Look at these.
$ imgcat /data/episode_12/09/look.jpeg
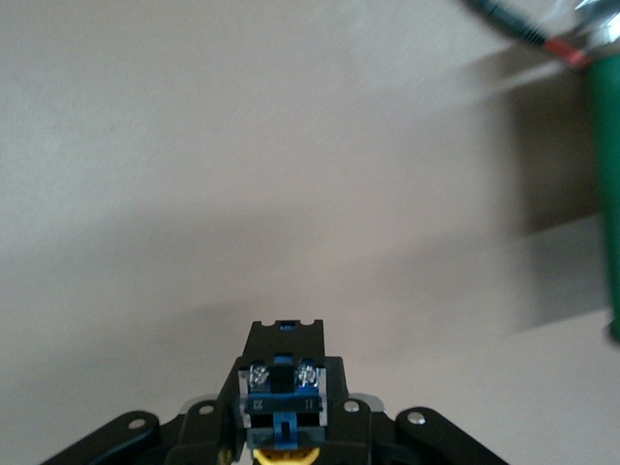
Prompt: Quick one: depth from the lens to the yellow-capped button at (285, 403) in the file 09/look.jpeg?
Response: 11.4 cm

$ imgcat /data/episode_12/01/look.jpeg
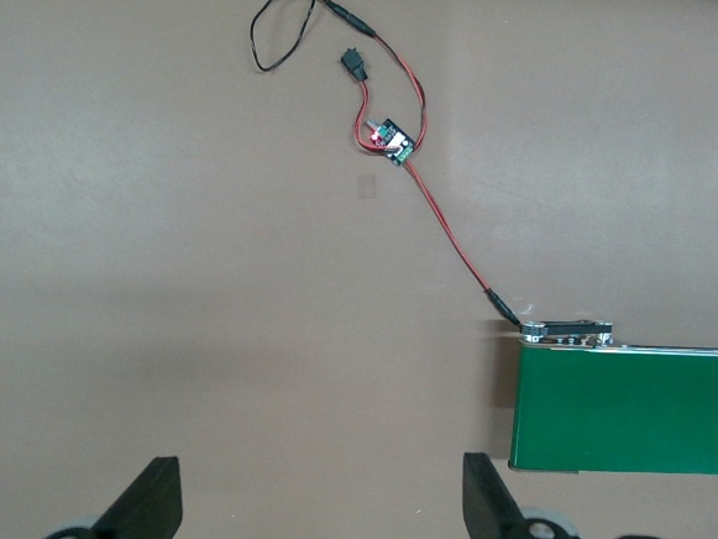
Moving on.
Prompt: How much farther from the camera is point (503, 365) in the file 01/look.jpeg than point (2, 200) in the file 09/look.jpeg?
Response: 39.8 cm

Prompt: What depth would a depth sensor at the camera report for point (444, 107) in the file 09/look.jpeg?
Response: 22.6 cm

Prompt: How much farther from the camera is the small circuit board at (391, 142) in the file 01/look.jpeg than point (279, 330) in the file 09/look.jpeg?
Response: 44.7 cm

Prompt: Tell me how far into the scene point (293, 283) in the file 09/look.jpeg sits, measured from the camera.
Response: 25.1 cm

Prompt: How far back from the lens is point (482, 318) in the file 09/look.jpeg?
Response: 26.5 cm

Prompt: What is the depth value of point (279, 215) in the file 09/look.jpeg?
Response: 23.8 cm

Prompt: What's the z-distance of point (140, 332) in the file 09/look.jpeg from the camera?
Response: 25.4 cm

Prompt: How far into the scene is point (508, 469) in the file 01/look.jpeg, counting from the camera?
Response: 63.8 cm

